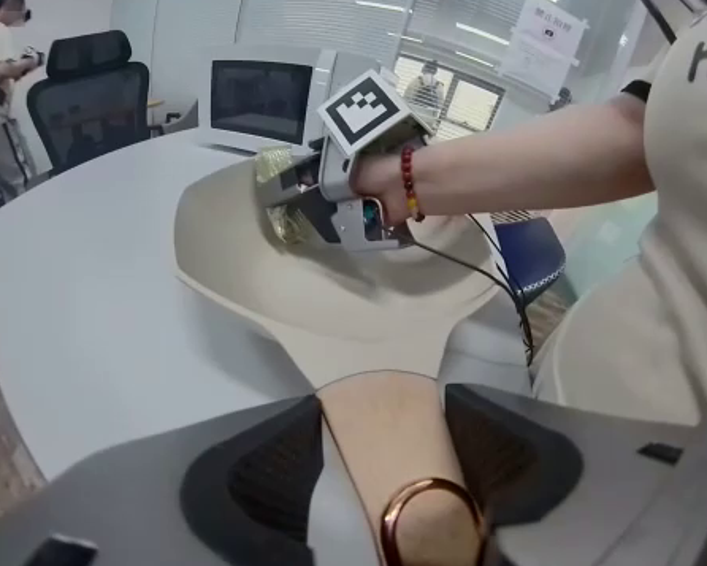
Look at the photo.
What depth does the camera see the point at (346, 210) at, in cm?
21.8
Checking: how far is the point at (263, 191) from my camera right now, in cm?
26.2
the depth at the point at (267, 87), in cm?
41.4
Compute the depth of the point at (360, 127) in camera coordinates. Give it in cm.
17.6
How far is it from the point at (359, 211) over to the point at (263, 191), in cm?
12.8
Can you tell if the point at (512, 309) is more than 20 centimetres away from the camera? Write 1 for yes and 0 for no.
1
